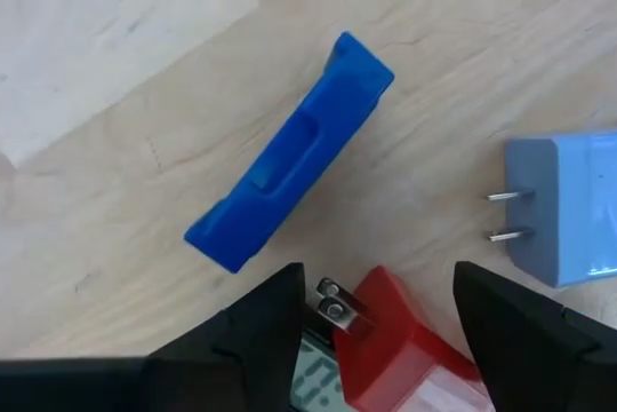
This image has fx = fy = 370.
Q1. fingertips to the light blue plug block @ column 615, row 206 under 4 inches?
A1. yes

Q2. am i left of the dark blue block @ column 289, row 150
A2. no

